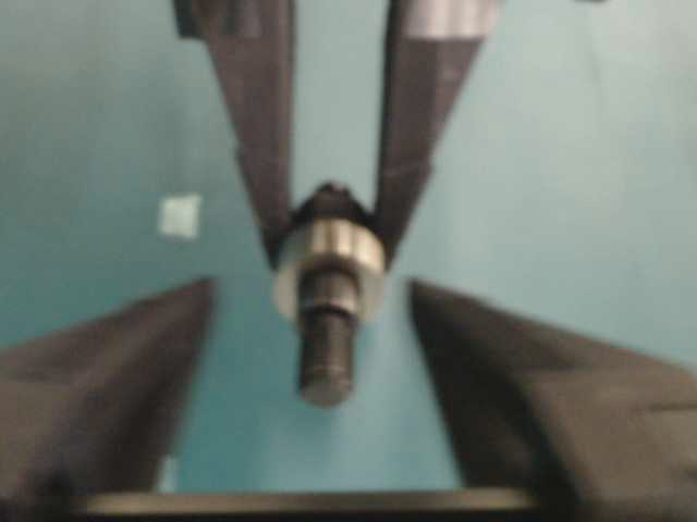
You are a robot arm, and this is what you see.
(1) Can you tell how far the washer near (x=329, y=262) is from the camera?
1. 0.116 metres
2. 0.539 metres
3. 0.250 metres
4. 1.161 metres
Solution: 1. 0.116 metres
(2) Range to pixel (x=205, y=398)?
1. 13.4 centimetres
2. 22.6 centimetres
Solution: 2. 22.6 centimetres
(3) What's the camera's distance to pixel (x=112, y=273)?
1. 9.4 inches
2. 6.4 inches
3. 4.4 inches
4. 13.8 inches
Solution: 1. 9.4 inches
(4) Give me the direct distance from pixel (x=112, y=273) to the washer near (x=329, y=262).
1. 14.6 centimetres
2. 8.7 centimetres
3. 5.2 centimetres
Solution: 1. 14.6 centimetres
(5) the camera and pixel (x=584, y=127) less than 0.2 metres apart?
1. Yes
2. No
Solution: 2. No
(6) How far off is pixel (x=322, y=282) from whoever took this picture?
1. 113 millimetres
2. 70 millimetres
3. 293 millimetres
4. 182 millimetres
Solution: 1. 113 millimetres
